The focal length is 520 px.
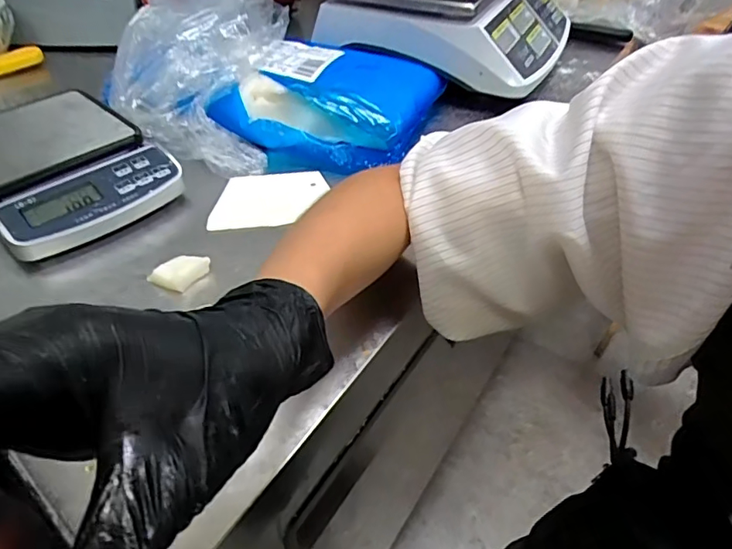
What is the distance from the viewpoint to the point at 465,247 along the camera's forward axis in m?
0.341

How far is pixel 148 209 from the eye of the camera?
47.5 centimetres

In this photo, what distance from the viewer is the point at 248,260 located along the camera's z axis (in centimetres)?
44.2

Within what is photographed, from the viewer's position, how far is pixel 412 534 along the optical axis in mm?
1001

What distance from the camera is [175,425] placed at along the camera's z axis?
15.5 centimetres

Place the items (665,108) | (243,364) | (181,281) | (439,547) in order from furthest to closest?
1. (439,547)
2. (181,281)
3. (665,108)
4. (243,364)

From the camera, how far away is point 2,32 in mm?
702

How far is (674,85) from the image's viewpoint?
0.259 m

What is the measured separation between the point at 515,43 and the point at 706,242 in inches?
17.95

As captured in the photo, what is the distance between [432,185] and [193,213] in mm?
263

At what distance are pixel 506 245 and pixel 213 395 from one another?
0.734 ft

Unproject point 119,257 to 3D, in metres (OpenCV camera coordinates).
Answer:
(-0.210, -0.015, 0.444)

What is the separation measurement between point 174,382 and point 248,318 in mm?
50

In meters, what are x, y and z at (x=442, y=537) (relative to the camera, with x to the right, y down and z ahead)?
(0.148, 0.505, 1.001)

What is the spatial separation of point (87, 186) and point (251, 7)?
0.883ft

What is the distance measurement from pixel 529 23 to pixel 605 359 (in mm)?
902

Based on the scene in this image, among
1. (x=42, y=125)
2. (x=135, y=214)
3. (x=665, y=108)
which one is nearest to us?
(x=665, y=108)

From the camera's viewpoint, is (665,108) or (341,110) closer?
(665,108)

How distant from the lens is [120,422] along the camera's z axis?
147mm

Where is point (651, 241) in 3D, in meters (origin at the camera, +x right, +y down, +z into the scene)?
(0.145, -0.017, 0.265)

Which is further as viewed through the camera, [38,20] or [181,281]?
[38,20]

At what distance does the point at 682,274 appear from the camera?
260 millimetres
